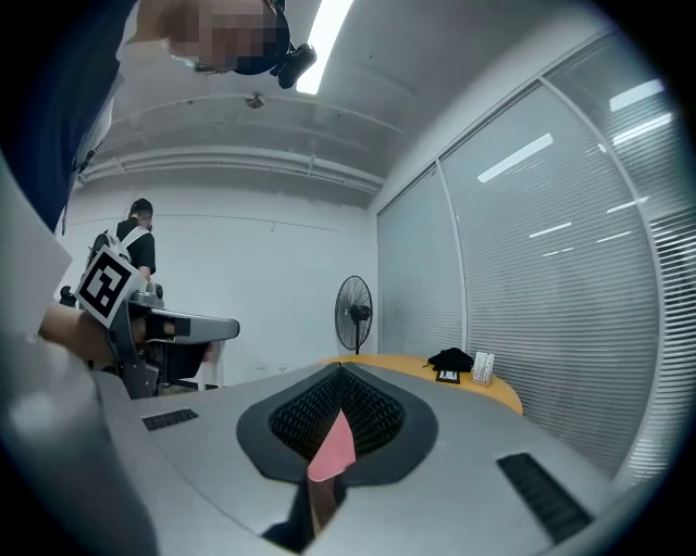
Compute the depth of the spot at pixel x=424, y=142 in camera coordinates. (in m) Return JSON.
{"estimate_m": 1.208}
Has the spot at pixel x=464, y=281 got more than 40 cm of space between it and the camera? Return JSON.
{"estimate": true}
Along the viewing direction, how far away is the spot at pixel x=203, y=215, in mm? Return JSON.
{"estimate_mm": 1531}
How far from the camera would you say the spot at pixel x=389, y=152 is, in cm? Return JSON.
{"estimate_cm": 175.8}
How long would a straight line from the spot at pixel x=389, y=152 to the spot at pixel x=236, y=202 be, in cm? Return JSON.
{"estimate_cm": 203.7}
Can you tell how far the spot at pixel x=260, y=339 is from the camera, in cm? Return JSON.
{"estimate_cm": 158.5}
